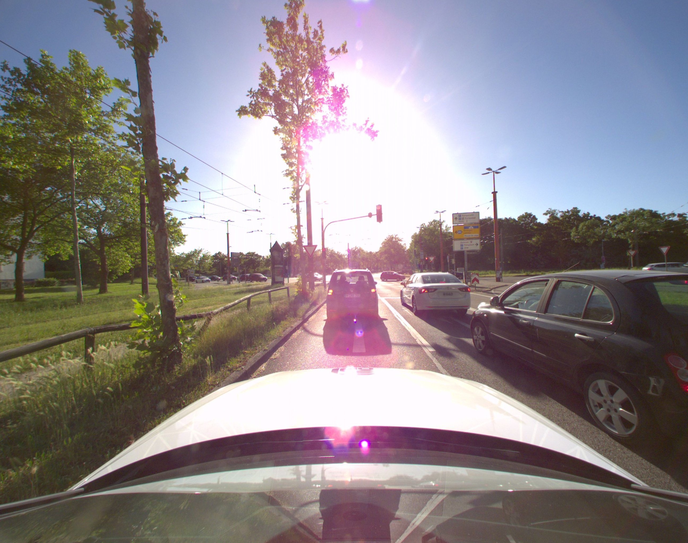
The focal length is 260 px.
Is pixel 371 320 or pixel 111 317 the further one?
pixel 111 317

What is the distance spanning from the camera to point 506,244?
59.6 metres

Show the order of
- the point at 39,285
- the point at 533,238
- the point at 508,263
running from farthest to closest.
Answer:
the point at 508,263, the point at 533,238, the point at 39,285

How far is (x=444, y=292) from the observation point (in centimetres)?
826

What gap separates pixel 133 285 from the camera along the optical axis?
4274 centimetres

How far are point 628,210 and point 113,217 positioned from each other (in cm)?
5638

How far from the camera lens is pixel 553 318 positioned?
310 cm

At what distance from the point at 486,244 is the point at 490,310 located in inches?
2720

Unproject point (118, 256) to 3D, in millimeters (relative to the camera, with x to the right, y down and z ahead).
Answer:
(-25035, -1426, 27956)

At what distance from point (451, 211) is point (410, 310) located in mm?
15575

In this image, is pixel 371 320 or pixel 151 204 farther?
pixel 371 320

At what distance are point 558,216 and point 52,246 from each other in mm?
89027

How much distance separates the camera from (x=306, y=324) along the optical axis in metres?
7.55

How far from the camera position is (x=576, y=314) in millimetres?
3157

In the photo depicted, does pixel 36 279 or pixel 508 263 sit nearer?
pixel 36 279

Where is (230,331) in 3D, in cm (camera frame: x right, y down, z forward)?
(-248, 126, 538)

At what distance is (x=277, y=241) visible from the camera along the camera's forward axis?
3097 centimetres

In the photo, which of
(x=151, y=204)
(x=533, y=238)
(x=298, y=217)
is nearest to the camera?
(x=151, y=204)

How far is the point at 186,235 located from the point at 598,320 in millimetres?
36828

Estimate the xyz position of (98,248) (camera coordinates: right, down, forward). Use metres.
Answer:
(-26.94, -2.30, 27.66)

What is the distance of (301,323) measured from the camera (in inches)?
283

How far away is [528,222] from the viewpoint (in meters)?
64.2

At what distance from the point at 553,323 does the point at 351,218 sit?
1543cm
